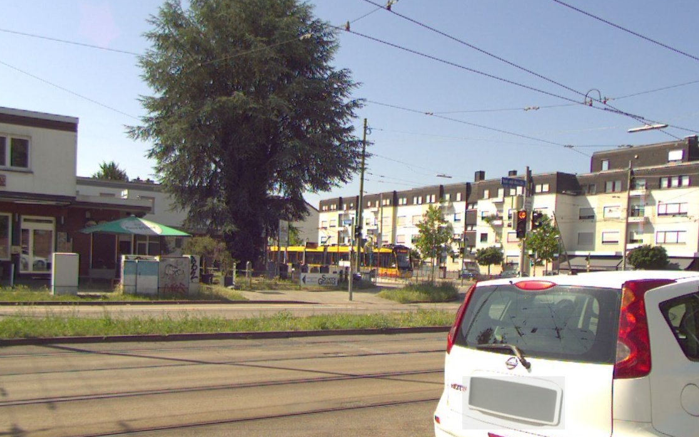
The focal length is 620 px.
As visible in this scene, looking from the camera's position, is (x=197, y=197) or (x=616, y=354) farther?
(x=197, y=197)

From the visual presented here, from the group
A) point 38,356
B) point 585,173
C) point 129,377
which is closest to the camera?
point 129,377

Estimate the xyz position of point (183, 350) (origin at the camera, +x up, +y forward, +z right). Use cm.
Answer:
(-197, 932, -260)

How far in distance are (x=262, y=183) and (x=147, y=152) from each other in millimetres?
7480

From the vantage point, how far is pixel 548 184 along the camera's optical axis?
7535cm

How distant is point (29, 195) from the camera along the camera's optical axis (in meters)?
24.7

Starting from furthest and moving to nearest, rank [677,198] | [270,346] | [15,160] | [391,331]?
[677,198]
[15,160]
[391,331]
[270,346]

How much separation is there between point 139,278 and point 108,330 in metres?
12.1

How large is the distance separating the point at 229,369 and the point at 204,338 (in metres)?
2.78

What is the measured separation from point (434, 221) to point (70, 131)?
58.5 m

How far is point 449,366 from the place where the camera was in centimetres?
412

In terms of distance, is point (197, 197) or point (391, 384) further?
point (197, 197)

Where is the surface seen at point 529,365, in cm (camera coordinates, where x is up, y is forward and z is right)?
(-81, 359, 102)

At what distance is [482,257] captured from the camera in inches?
3050

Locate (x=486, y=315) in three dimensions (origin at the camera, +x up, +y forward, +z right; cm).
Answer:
(-66, 441, 96)

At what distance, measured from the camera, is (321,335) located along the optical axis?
1196 centimetres

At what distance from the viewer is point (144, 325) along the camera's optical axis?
34.8ft

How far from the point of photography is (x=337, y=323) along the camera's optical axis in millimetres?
13048

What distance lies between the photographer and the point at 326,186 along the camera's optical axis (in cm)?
4301

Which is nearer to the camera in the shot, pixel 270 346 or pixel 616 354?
pixel 616 354

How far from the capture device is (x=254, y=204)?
38134mm

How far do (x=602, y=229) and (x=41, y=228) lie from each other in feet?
204

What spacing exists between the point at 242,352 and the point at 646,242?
6271 centimetres
